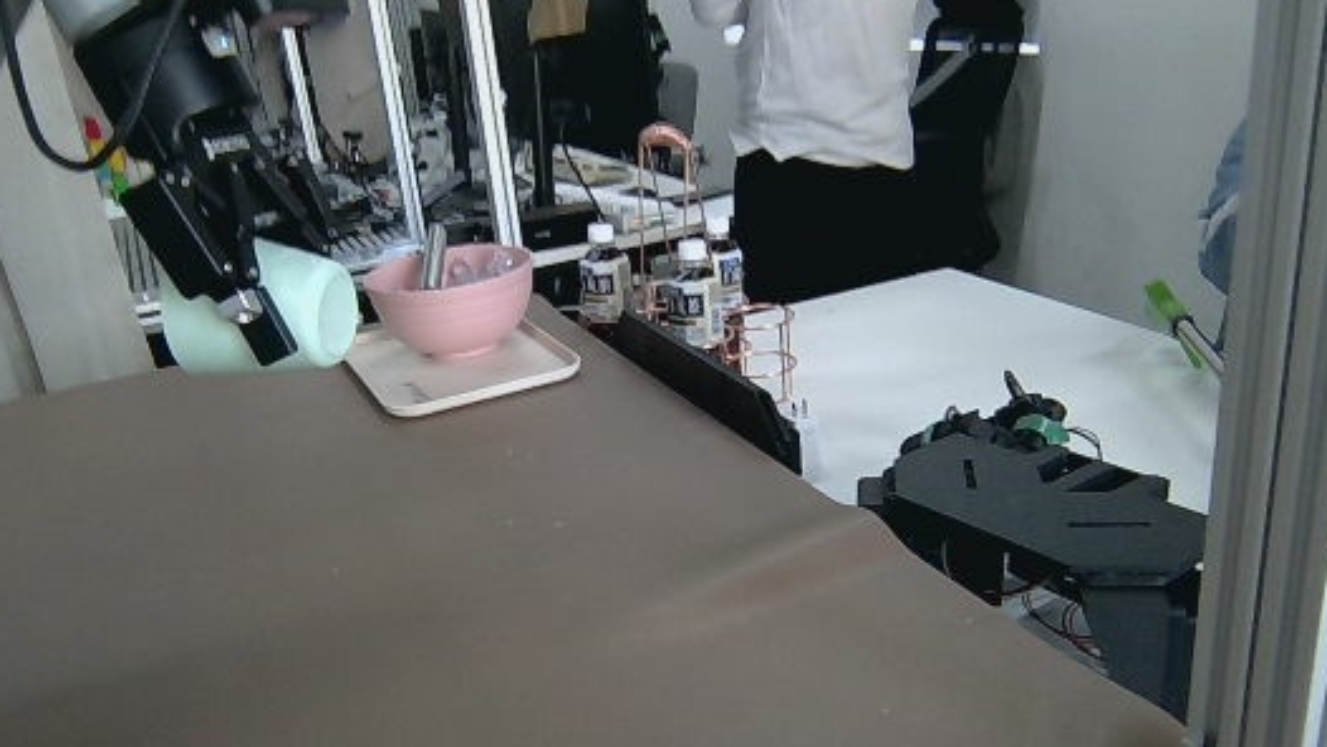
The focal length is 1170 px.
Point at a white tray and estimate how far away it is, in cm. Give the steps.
Position in the image: (412, 384)
Edge pixels: (354, 372), (579, 365)
Size in the image = √((579 − 354)² + (372 − 365)²) = 225 px
True size ≈ 26.4 cm
Distance from the camera = focal length × true size / size in the image = 1170 × 26.4 / 225 = 137.3 cm
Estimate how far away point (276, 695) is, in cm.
75.5
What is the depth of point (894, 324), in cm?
158.4
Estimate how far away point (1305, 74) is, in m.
0.443
